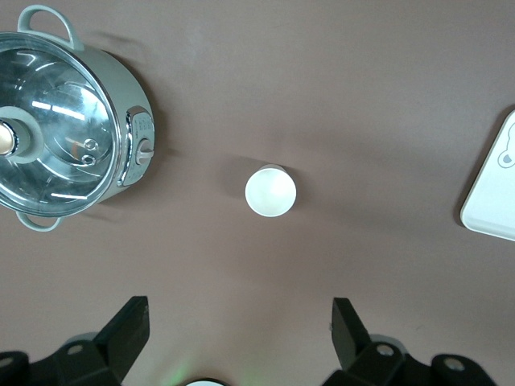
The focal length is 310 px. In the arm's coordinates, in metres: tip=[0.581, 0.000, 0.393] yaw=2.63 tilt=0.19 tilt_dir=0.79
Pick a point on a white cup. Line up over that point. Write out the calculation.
White cup: pixel (270, 190)
Where the gripper would land: (264, 180)
Offset right in the picture: about 0.010 m
Offset up in the picture: about -0.016 m
Picture right, in the arm's axes = (cos(yaw), sin(yaw)) = (cos(2.63), sin(2.63)) = (-0.872, 0.490)
Picture up, in the arm's axes = (-sin(yaw), cos(yaw)) = (-0.490, -0.872)
Move = offset right * picture right + offset up * picture up = 0.010 * (-0.872, 0.490) + (-0.016) * (-0.490, -0.872) = (-0.001, 0.019) m
Target = tip + move = (0.581, 0.000) + (-0.001, 0.019) = (0.580, 0.019) m
Distance to move = sqrt((-0.001)^2 + 0.019^2) = 0.019 m
Lined up to begin with (within 0.02 m)? 0.019 < 0.02, so yes
